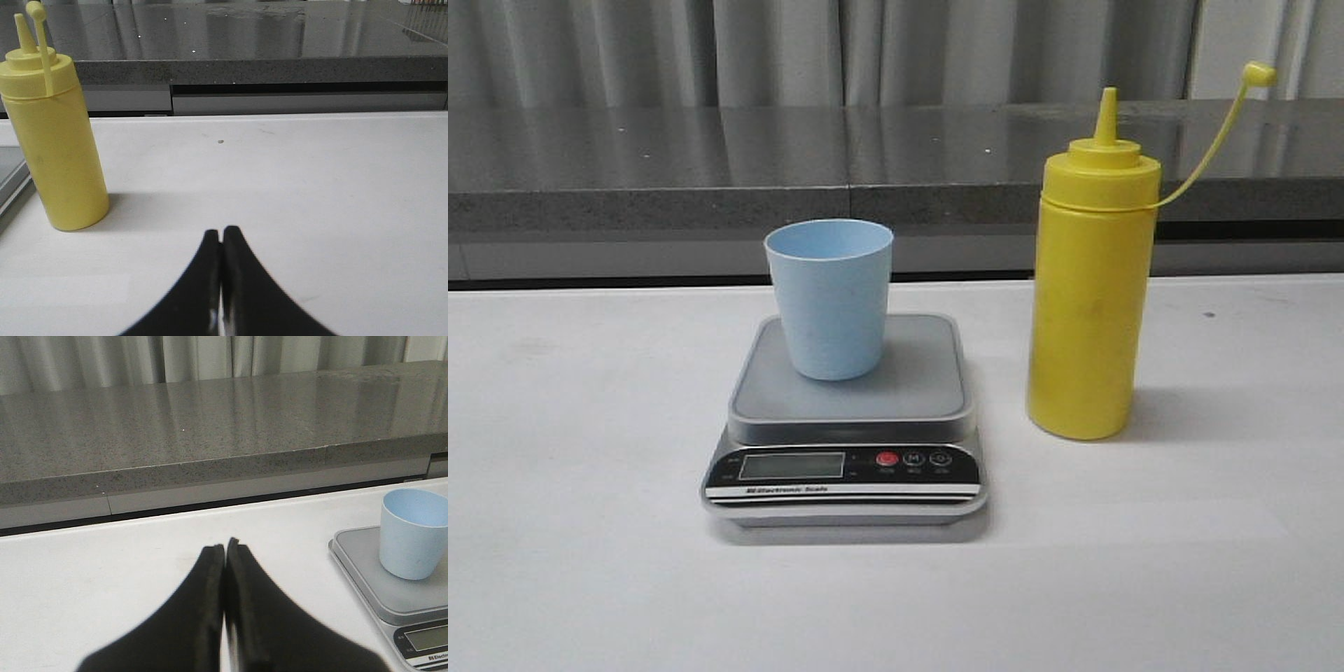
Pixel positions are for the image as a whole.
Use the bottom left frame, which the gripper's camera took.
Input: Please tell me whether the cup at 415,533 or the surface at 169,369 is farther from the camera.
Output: The surface at 169,369
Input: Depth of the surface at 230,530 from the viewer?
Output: About 54.5 centimetres
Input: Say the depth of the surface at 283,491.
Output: About 62.8 centimetres
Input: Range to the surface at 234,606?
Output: About 9.2 centimetres
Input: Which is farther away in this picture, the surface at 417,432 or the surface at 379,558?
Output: The surface at 417,432
